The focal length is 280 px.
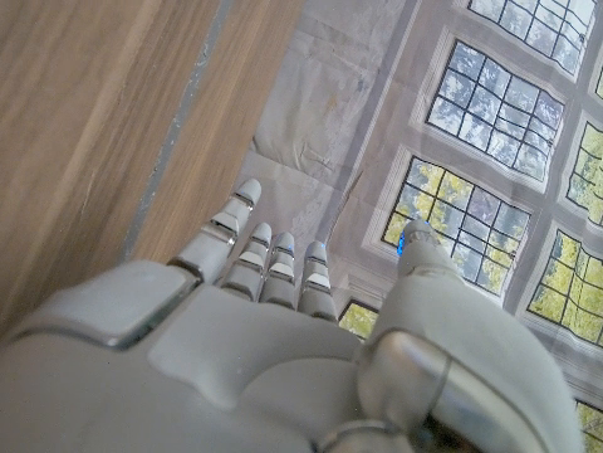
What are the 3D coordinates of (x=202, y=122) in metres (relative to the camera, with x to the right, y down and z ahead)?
(-0.103, -0.100, 0.299)

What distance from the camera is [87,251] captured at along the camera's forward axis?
0.194 metres

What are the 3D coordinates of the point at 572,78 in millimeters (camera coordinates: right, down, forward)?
(560, -281, 577)

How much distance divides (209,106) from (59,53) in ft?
0.578

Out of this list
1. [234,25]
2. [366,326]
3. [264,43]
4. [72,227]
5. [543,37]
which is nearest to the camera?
[72,227]

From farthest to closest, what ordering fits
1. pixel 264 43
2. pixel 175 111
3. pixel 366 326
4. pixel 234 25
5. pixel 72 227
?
pixel 366 326, pixel 264 43, pixel 234 25, pixel 175 111, pixel 72 227

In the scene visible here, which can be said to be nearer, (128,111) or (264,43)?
(128,111)

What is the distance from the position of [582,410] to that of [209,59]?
0.899m

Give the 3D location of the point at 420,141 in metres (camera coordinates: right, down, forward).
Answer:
(0.228, -0.149, 0.536)

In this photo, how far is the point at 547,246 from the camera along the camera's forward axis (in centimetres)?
55.2

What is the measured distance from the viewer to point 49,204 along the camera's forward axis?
0.501 ft

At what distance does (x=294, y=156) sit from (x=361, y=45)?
0.239 m

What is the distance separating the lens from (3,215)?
0.430ft

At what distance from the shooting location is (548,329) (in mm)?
548

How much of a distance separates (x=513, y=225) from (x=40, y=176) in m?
0.681

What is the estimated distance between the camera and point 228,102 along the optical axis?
352 mm

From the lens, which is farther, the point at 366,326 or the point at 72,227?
the point at 366,326

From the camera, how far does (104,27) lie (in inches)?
5.90

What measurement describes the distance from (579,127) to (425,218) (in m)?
0.389

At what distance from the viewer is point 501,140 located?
1.807 ft

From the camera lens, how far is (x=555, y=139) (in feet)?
1.858

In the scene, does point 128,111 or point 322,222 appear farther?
point 322,222

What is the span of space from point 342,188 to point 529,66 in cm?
45.0
